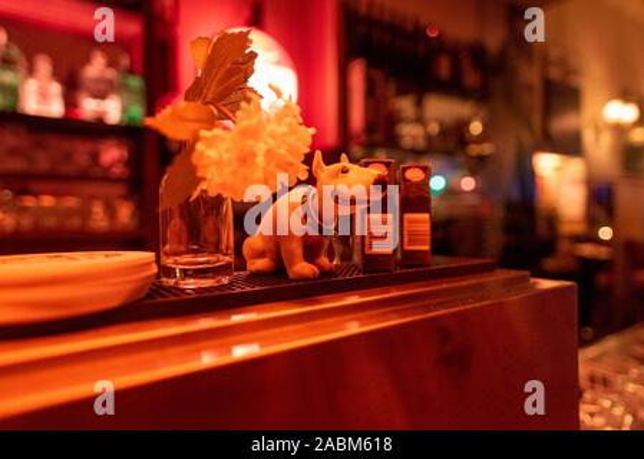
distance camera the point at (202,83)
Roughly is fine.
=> Approximately 57 cm.
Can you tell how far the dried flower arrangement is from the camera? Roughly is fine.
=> Approximately 51 cm.
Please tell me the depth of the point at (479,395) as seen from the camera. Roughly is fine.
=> Approximately 59 cm.
